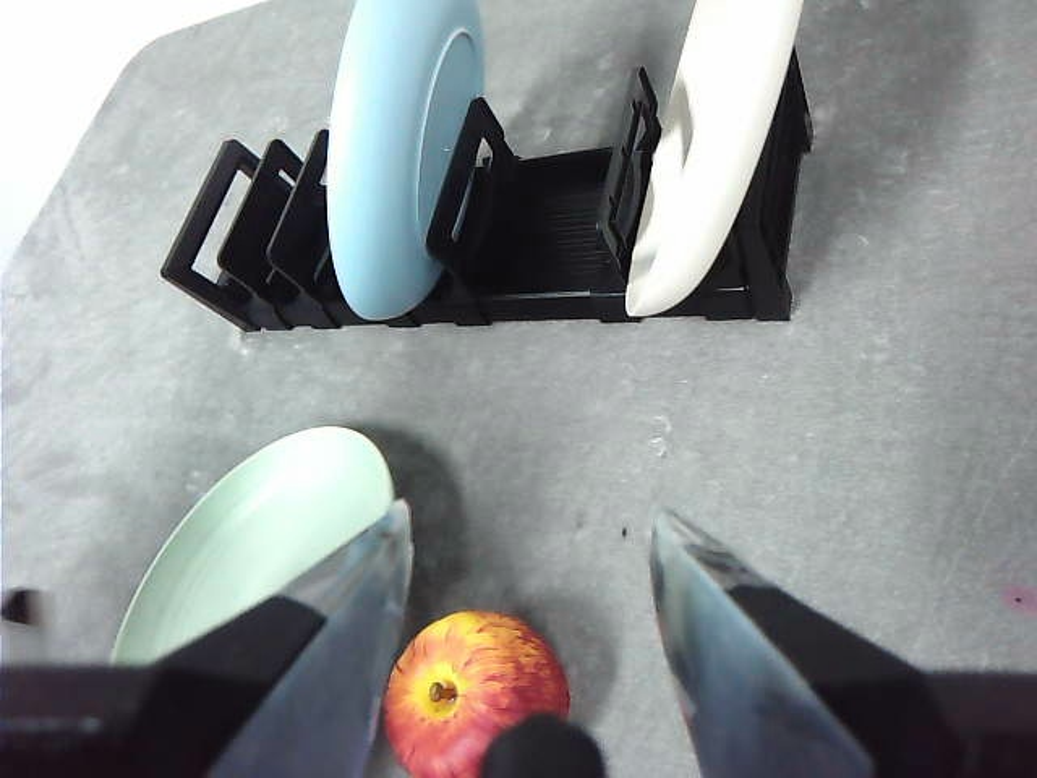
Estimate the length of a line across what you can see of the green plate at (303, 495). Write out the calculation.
Actual size: about 18.2 cm
Edge pixels: (123, 622), (375, 445)
Size in pixels = sqrt((375 - 123)^2 + (622 - 445)^2) = 308 px
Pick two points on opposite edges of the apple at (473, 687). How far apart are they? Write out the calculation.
Actual size: about 7.4 cm
Edge pixels: (390, 744), (544, 639)
Size in pixels = sqrt((544 - 390)^2 + (744 - 639)^2) = 186 px
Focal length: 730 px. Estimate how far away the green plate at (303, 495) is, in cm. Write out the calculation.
Distance = focal length * actual size / size in pixels = 730 * 18.2 / 308 = 43.1 cm
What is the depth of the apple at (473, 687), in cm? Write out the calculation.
Distance = focal length * actual size / size in pixels = 730 * 7.4 / 186 = 29.0 cm
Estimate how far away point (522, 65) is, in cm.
54.6
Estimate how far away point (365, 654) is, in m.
0.102
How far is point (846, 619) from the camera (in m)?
0.294
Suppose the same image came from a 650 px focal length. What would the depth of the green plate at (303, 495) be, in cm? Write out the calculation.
Distance = focal length * actual size / size in pixels = 650 * 18.2 / 308 = 38.4 cm
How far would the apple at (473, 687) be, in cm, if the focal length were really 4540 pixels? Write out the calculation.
Distance = focal length * actual size / size in pixels = 4540 * 7.4 / 186 = 180.6 cm
